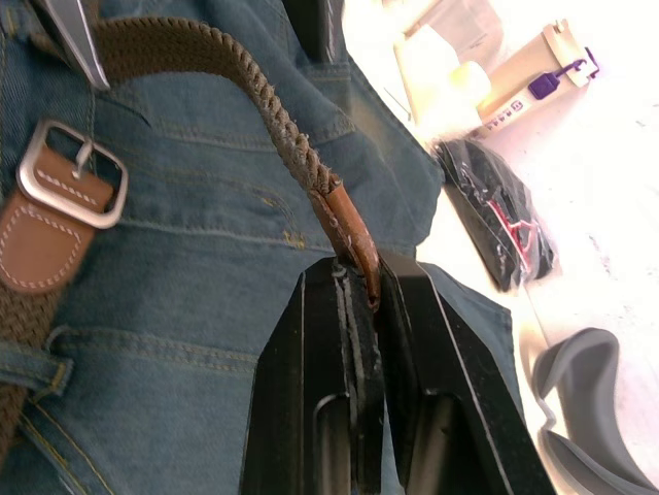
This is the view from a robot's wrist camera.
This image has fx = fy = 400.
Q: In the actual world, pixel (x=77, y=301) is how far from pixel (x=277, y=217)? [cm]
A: Roughly 13.6 centimetres.
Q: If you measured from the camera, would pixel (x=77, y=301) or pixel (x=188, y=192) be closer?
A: Pixel (x=77, y=301).
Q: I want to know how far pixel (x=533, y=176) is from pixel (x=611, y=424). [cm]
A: Roughly 33.5 centimetres.
